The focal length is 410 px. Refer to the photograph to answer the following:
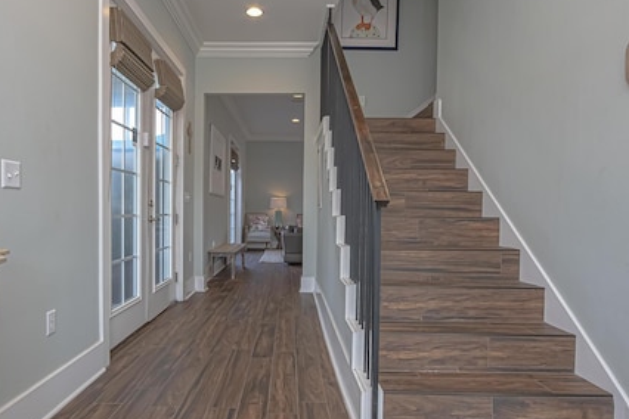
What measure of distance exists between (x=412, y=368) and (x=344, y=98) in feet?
5.16

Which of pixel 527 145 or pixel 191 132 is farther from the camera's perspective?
pixel 191 132

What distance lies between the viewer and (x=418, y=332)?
6.96 ft

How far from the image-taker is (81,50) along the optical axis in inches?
83.7

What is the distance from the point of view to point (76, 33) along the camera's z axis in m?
2.06

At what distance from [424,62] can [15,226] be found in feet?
15.1

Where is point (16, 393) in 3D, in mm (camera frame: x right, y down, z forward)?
(-1225, 757, 1569)

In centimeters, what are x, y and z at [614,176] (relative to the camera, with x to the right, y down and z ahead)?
(131, -14, 196)

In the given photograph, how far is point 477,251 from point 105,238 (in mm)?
2284

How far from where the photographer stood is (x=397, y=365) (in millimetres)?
2090

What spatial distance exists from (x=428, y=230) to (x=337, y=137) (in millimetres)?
897

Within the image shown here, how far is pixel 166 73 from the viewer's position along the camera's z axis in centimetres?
355

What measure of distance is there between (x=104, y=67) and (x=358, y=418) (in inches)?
92.1

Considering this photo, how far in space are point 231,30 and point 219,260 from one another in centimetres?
367

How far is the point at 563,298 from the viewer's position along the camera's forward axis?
7.51ft

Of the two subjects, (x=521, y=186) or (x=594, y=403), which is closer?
(x=594, y=403)

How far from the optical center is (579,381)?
6.69ft

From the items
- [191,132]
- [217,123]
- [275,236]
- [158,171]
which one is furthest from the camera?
[275,236]

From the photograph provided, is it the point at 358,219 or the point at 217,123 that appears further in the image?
the point at 217,123

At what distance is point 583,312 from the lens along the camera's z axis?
2.14 metres

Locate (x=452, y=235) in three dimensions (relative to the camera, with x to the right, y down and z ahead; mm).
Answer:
(921, 180, 2913)

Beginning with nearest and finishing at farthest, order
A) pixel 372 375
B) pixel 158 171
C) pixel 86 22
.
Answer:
pixel 372 375, pixel 86 22, pixel 158 171

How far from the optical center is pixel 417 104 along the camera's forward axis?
5.02 metres
